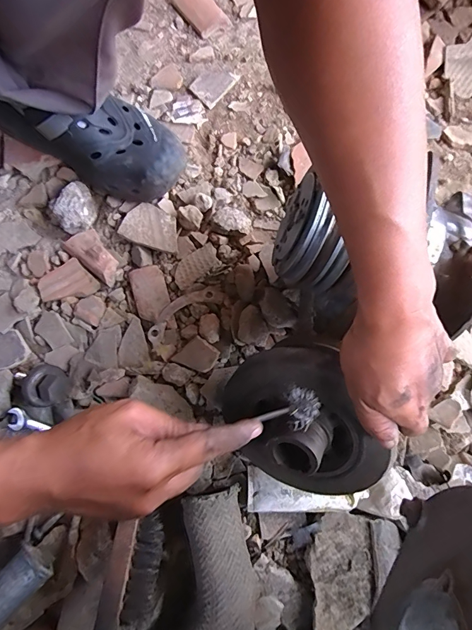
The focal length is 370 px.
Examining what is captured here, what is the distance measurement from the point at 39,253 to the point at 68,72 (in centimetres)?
22.4

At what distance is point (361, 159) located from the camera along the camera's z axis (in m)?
0.195

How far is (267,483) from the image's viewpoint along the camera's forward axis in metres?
0.403

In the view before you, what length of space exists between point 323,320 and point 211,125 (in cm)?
33.3

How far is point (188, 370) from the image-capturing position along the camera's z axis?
45.2 cm

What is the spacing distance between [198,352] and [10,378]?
0.226 m

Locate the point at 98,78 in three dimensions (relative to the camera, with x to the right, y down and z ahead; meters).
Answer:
(-0.129, -0.222, 0.346)

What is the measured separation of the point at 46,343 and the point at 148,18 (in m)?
0.513

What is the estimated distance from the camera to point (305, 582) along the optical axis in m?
0.394

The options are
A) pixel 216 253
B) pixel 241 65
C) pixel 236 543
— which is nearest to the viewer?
pixel 236 543

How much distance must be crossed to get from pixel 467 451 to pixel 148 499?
0.390 m

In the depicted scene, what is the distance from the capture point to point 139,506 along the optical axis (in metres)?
0.232

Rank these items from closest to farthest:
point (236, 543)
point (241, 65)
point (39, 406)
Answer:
point (236, 543) → point (39, 406) → point (241, 65)

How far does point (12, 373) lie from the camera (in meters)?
0.446

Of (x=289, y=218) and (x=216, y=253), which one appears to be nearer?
(x=289, y=218)

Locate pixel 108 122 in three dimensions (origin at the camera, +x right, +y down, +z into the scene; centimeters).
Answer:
(-15.7, -23.9, 45.6)

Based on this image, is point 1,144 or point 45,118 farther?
point 1,144

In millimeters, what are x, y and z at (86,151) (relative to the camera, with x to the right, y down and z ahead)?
(-183, -200, 453)

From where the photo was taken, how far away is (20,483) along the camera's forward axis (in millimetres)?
216

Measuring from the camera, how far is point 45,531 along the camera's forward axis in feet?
1.294

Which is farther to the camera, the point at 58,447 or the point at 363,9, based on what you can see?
the point at 58,447

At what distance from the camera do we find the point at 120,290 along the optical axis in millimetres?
479

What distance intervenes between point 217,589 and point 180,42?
70.9 centimetres
